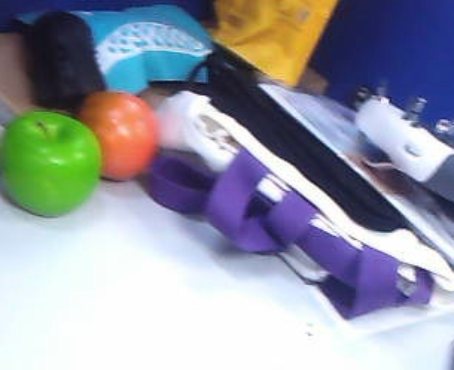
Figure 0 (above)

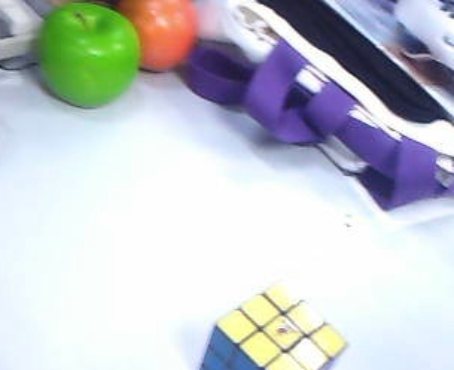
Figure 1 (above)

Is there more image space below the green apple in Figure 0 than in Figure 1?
no
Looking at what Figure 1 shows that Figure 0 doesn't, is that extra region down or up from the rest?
down
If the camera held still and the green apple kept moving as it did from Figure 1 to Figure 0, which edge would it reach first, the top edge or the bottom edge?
the bottom edge
